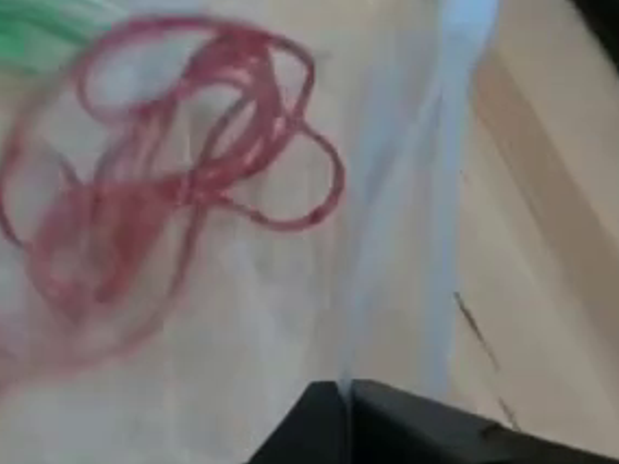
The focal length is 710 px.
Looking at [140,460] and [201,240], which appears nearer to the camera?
[140,460]

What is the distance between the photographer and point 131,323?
0.604 ft

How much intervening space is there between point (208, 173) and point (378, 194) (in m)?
0.06

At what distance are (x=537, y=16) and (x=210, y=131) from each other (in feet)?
0.50

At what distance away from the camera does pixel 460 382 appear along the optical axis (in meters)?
0.21

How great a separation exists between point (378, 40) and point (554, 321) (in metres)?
0.11

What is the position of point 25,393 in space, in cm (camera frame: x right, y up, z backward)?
(-7.0, -4.0, -16.8)

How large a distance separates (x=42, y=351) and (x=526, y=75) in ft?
0.66

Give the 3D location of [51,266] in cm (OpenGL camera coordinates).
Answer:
(-6.8, -0.9, -18.3)

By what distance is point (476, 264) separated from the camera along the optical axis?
0.23 meters

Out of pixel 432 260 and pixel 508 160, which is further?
pixel 508 160

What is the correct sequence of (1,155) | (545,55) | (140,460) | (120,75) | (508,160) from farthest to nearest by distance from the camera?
(545,55) → (508,160) → (120,75) → (1,155) → (140,460)

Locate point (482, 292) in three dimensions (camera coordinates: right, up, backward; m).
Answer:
(0.055, -0.020, -0.228)

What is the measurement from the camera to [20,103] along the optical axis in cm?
20.0

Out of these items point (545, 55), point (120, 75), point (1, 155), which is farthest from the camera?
point (545, 55)

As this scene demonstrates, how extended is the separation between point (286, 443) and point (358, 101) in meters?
0.18

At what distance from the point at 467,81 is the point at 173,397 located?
0.16 meters

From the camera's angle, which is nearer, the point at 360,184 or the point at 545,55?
the point at 360,184

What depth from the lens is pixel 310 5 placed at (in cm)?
25.3

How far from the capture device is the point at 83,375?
17.4 cm

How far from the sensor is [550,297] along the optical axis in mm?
237

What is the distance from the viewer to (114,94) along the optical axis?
0.689 ft

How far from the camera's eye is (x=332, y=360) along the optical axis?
0.20 meters
